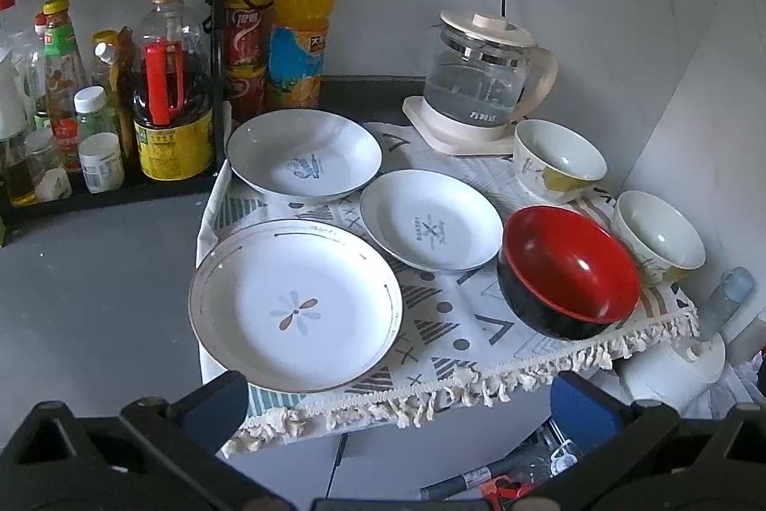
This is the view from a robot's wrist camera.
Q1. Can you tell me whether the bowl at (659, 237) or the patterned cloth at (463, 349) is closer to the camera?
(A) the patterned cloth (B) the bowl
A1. (A)

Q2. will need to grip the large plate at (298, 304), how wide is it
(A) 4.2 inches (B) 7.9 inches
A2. (B)

